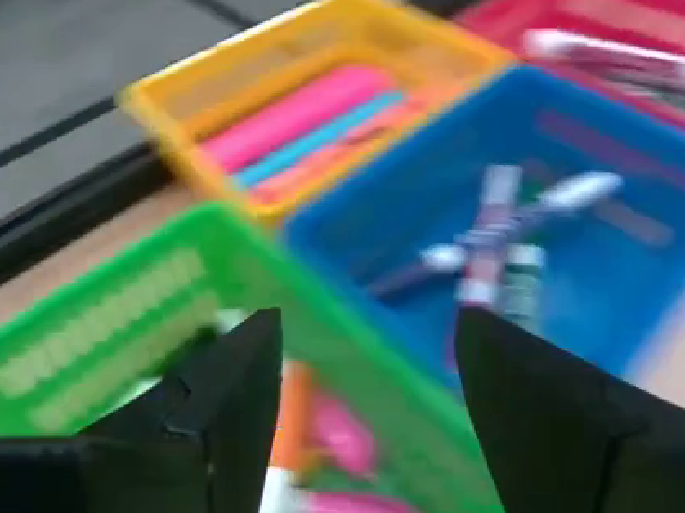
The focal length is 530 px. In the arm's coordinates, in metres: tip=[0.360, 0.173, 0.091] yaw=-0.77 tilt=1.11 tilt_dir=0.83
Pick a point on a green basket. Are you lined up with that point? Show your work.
Green basket: at (77, 353)
Where the gripper would land if it went straight down: (375, 491)
Gap right in the image ≈ -0.101 m
Gap up in the image ≈ 0.038 m
Image right, in the arm's axes = (cos(yaw), sin(yaw)) = (cos(-0.77), sin(-0.77)) = (0.718, -0.696)
Image up, in the arm's axes = (-sin(yaw), cos(yaw)) = (0.696, 0.718)
Move = gap right * image right + gap up * image up = -0.101 * (0.718, -0.696) + 0.038 * (0.696, 0.718) = (-0.046, 0.098) m
Goal = tip + move = (0.360, 0.173) + (-0.046, 0.098) = (0.314, 0.271) m
Length of the move = sqrt((-0.046)^2 + 0.098^2) = 0.108 m
Lined up (within 0.02 m)? 0.108 >= 0.02, so no
